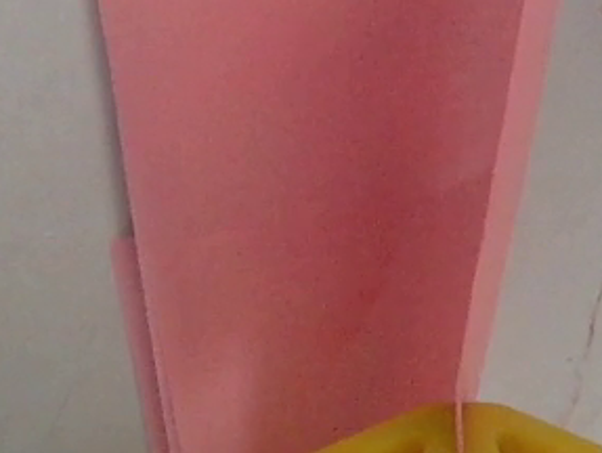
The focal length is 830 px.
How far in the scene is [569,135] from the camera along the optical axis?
13.7 centimetres

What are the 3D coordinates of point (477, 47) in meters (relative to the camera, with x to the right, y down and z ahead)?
(0.028, -0.029, 0.129)

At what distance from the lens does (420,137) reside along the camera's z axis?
12.1 cm

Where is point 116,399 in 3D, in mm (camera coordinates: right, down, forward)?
(-20, 19, 98)

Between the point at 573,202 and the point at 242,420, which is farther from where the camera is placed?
the point at 573,202

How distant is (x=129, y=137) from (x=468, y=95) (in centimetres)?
5.3

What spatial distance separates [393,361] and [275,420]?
0.018 metres

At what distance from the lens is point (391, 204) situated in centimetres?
11.7

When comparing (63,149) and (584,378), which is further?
(584,378)

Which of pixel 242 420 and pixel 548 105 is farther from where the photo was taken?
pixel 548 105

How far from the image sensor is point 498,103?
130mm

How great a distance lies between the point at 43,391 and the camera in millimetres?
95

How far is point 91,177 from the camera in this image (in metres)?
0.100

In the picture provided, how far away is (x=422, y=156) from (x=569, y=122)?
0.110ft

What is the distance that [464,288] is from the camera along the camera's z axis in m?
0.122

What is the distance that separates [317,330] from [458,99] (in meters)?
0.043

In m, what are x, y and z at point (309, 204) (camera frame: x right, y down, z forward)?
(0.001, -0.003, 0.111)

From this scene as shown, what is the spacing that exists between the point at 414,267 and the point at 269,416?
0.095 feet

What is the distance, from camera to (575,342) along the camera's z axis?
13.0cm

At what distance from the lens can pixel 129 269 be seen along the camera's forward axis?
0.330 ft

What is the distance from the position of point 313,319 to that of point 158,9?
4.4 cm
